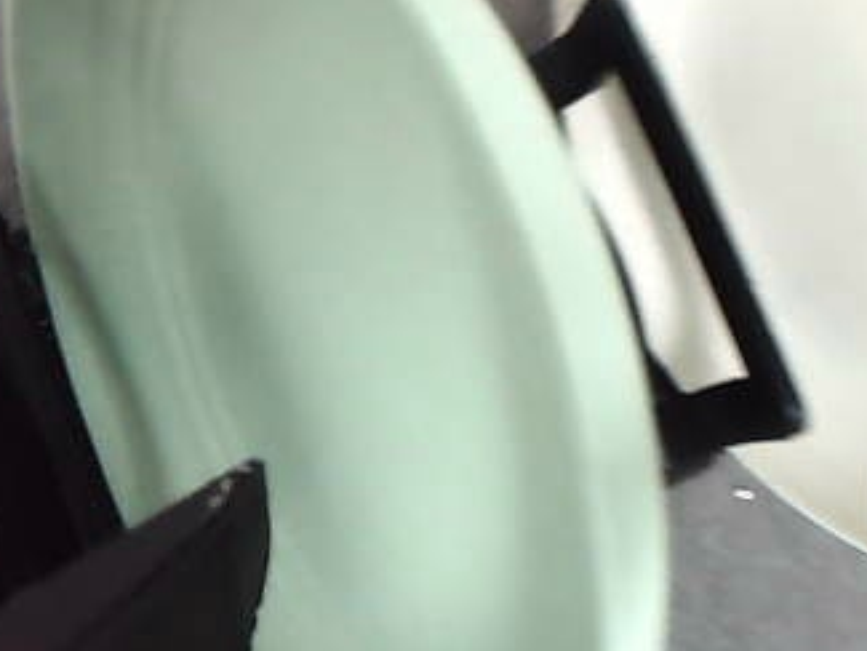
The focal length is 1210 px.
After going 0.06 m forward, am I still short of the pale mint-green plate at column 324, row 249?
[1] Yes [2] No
[1] Yes
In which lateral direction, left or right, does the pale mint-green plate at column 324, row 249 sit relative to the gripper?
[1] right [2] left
[2] left
